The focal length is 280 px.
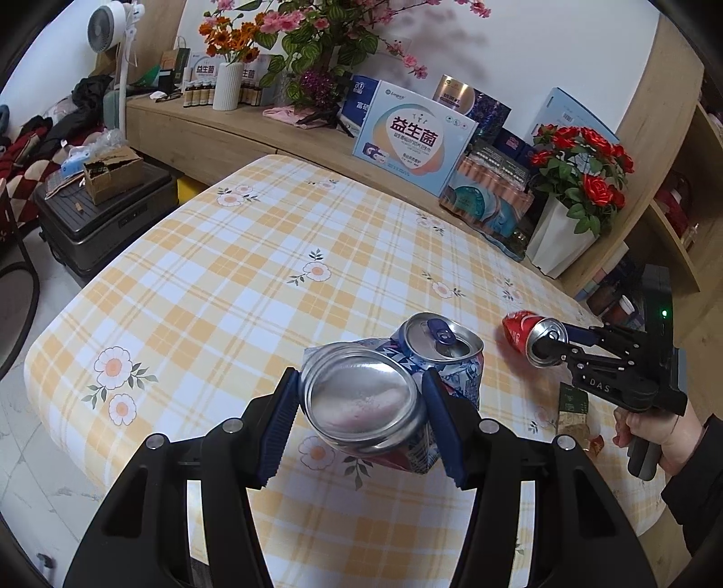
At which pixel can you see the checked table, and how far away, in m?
(235, 280), 0.260 m

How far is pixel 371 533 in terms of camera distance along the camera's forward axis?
14.9 centimetres

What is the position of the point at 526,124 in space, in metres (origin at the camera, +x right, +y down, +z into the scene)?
(0.555, -0.586, 0.666)

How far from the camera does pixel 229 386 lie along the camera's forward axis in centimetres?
19.2

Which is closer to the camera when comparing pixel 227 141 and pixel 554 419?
pixel 554 419

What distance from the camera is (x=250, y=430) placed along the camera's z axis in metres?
0.068

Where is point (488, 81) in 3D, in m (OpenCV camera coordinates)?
(0.425, -0.721, 0.630)

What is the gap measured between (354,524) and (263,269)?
0.831ft

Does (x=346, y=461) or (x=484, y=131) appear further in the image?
(x=484, y=131)

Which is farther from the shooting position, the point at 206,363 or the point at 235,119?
the point at 235,119

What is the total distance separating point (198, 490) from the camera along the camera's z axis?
0.131 metres

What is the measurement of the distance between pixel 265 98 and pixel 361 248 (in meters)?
0.969

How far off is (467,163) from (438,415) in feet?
2.049

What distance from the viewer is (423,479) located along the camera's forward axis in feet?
0.621

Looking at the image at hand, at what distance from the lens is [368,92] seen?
0.706m

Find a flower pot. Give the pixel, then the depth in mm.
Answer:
(554, 239), 564 mm

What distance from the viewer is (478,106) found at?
58.3 centimetres

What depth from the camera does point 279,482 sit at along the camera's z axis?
158 mm

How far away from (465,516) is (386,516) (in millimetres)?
75
